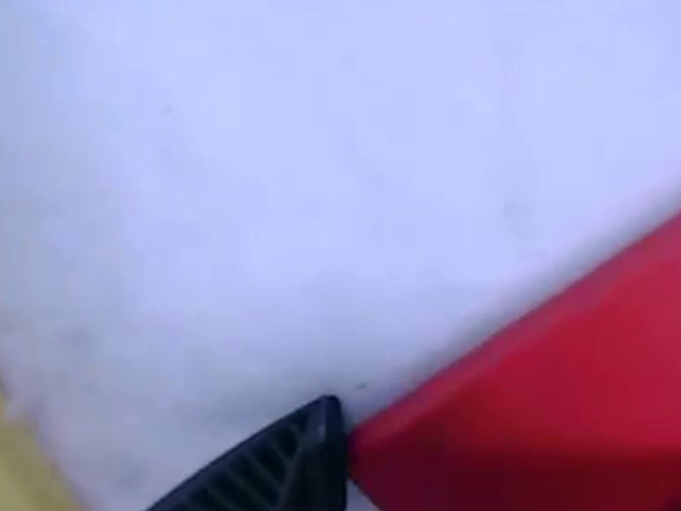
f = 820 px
> Could you estimate how far the surface at (628, 499) is from the camera?
It's roughly 0.114 metres from the lens.
> Find the real distance, not the image one, between the surface at (341, 413) and the red triangle near (606, 359).
Just about 0.038 metres.
> ok so the surface at (140, 475) and the surface at (498, 198), which one is further away from the camera in this shot
Farther: the surface at (140, 475)
